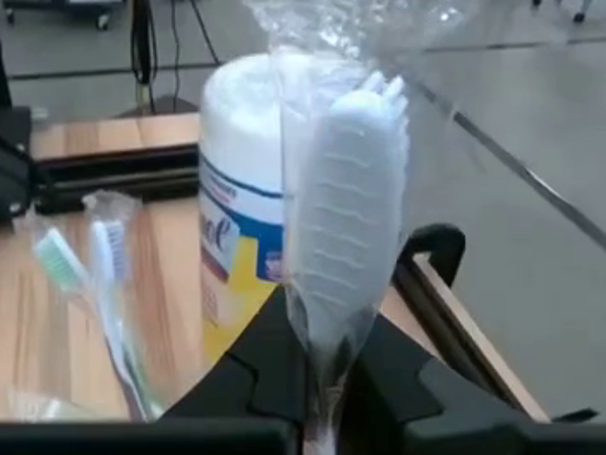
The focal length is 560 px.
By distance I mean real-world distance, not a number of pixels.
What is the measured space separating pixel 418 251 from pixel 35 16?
352.4cm

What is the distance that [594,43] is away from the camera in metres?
3.720

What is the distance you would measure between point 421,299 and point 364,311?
39.7cm

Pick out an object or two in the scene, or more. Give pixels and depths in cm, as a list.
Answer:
- wrapped white toothbrush (349, 196): 7.8 cm

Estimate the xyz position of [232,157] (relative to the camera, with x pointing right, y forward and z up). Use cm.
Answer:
(-3.5, 27.3, 3.5)

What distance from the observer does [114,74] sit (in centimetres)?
272.2

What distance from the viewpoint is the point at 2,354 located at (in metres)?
0.393

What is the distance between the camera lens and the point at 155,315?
1.442 ft

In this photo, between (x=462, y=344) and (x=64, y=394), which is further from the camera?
(x=462, y=344)

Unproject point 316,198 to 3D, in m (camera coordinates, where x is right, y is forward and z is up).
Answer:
(0.002, 0.078, 0.004)

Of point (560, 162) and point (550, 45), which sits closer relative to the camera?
point (560, 162)

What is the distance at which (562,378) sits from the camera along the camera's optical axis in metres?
1.543

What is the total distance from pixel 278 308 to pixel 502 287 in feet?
6.005

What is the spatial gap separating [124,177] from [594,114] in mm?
2901

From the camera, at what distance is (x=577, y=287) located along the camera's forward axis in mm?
1845

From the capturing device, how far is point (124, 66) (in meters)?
2.825

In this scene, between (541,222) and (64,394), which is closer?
(64,394)

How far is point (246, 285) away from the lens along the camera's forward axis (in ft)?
1.035
